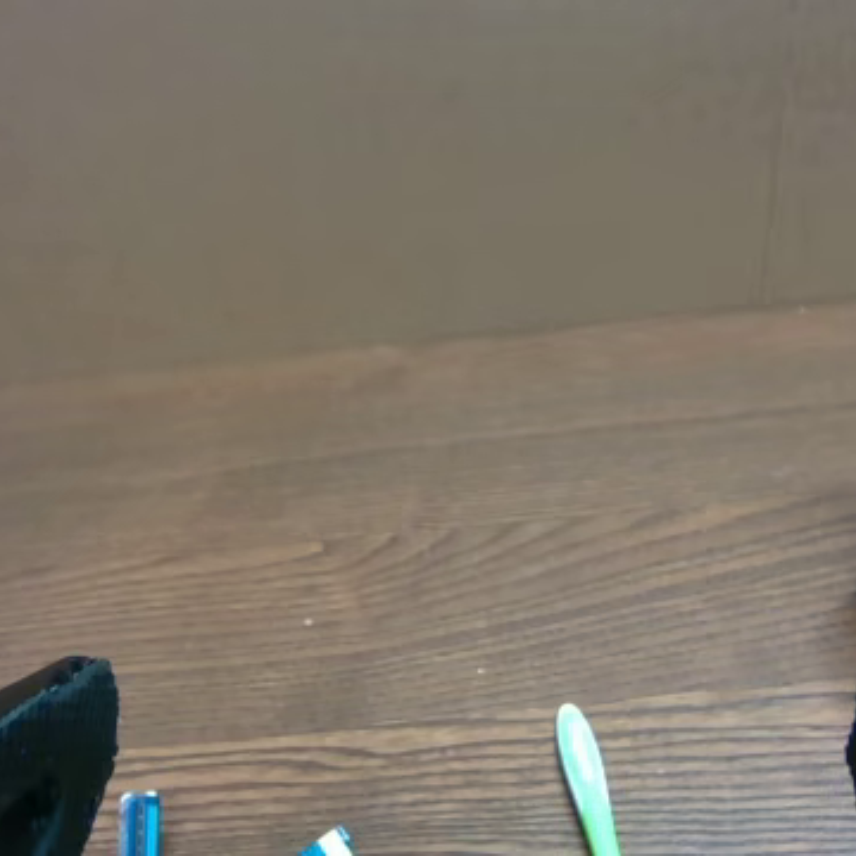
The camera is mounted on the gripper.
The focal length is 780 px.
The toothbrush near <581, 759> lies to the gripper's right.
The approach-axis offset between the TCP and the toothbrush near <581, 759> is 124 mm.
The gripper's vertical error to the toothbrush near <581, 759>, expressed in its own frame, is 153 mm down.
